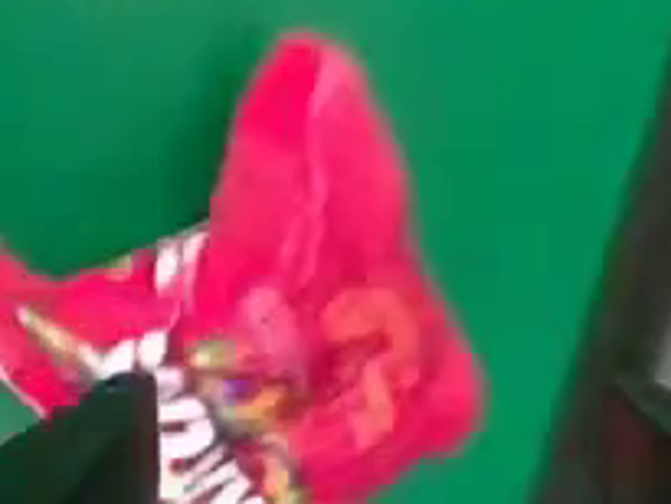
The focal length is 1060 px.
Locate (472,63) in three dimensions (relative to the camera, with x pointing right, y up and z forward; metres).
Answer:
(0.022, 0.030, 0.172)

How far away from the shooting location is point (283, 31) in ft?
0.51

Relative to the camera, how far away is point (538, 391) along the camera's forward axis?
7.62 inches

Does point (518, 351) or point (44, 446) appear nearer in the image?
point (44, 446)

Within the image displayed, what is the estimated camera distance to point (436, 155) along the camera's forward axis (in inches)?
6.79

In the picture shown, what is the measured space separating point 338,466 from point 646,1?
0.10 metres

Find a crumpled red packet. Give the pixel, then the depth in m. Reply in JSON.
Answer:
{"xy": [220, 355], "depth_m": 0.141}

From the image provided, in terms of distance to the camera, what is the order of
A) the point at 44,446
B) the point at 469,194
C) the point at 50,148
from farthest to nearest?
the point at 469,194 → the point at 50,148 → the point at 44,446

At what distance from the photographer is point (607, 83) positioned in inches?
7.23

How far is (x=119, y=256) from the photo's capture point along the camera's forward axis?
0.15 meters

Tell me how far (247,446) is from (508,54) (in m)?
0.08

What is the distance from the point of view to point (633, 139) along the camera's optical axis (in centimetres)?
18.9

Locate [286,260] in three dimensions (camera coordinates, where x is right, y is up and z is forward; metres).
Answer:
(-0.007, -0.001, 0.141)

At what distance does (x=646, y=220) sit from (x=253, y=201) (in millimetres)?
85

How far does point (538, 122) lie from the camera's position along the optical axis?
17.9 cm

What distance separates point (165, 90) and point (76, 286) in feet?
0.10

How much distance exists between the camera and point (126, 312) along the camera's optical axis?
0.456ft
